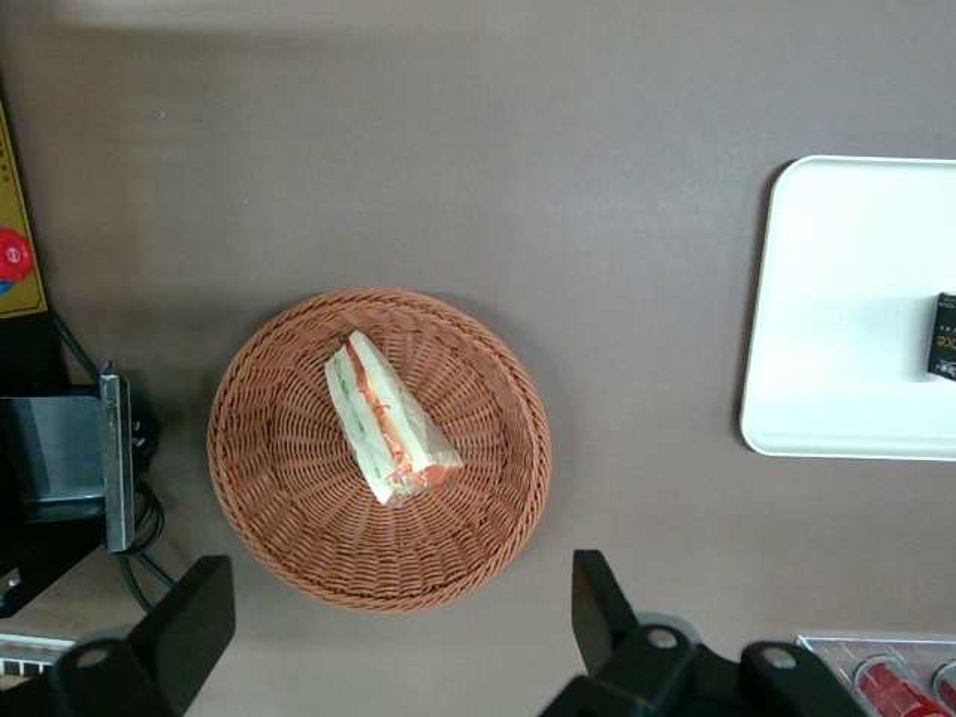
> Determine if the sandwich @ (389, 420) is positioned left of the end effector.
Yes.
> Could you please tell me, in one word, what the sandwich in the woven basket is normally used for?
Eating
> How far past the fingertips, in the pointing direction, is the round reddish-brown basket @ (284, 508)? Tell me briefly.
About 36.2 centimeters.
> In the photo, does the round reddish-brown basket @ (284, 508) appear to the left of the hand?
Yes.
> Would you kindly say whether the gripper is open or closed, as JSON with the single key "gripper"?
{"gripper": "open"}
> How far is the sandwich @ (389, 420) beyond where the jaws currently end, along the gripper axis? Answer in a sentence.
That'd be 27.5 centimeters.
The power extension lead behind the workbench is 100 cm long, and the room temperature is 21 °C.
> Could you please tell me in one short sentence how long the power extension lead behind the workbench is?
The power extension lead is 100 cm long.
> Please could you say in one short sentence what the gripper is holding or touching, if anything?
The gripper isn't holding or touching anything.
